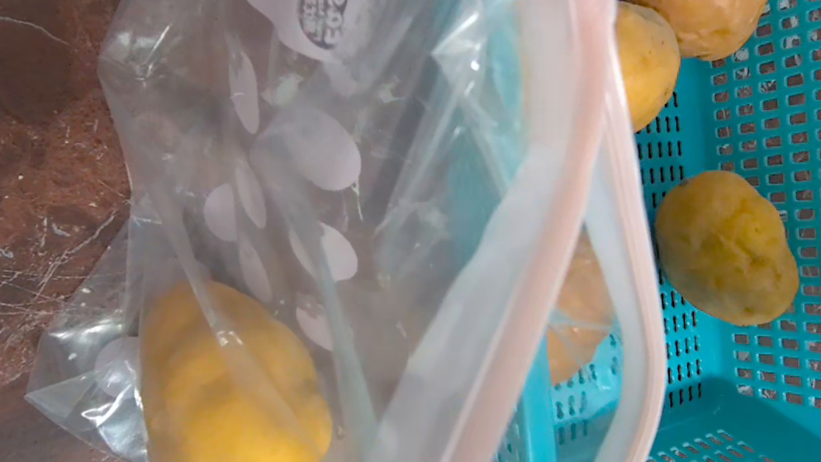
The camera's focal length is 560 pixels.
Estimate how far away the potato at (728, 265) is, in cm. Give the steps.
Actual size ≈ 8.6 cm
Edges: (697, 175), (750, 325)
Size in pixels = sqrt((750 - 697)^2 + (325 - 175)^2) = 159 px
Depth = focal length * actual size / size in pixels = 560 * 8.6 / 159 = 30.3 cm
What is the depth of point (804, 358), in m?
0.337
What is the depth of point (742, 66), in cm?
35.0
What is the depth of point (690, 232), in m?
0.320
